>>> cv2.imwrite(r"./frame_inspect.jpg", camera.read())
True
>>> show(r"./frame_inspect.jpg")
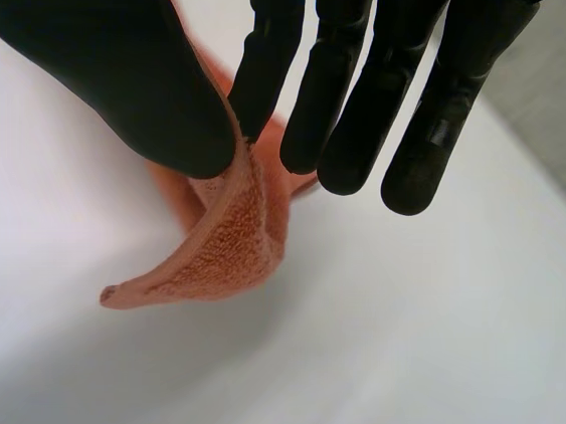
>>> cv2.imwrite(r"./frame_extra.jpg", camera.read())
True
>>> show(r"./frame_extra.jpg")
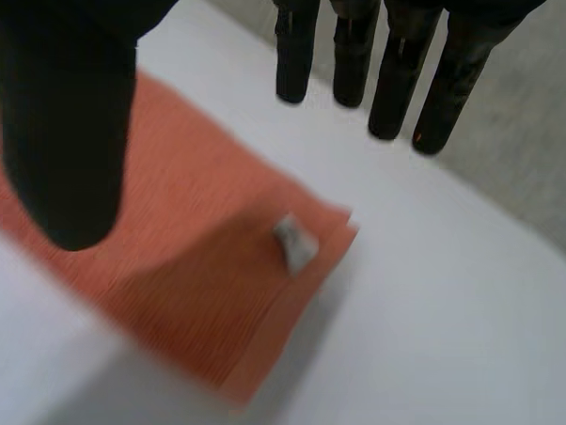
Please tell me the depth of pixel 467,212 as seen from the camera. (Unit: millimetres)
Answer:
541
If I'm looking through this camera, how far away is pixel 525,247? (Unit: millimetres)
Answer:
539
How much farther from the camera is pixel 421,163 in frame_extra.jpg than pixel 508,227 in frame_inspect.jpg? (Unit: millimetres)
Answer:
81
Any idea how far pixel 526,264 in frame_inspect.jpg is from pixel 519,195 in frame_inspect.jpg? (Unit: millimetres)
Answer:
128
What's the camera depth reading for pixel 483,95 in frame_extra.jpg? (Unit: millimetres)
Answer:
552
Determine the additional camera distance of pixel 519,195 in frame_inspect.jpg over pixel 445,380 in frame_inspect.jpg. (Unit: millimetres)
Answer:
221
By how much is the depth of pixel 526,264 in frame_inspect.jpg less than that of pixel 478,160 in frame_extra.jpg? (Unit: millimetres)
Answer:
95
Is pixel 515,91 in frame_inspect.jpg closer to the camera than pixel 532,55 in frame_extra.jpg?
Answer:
no
